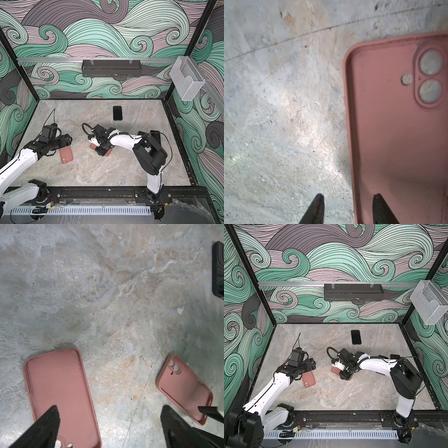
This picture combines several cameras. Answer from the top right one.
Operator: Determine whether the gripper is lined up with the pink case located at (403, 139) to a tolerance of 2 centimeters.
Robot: nope
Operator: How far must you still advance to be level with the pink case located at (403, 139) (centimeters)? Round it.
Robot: About 3 centimeters, forward only.
